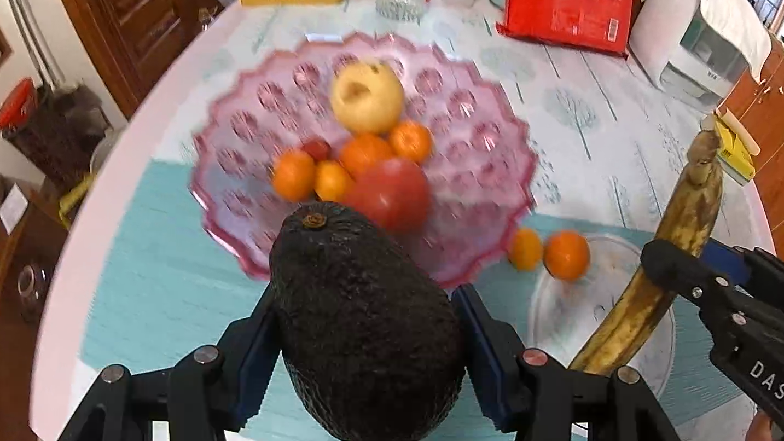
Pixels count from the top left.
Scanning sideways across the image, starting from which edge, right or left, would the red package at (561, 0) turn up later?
left
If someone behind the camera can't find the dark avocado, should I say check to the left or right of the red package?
left
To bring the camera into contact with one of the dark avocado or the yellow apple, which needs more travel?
the yellow apple
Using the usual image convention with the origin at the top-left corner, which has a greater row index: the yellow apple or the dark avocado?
the dark avocado
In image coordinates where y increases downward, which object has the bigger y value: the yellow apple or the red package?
the yellow apple
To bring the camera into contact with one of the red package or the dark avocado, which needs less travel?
the dark avocado
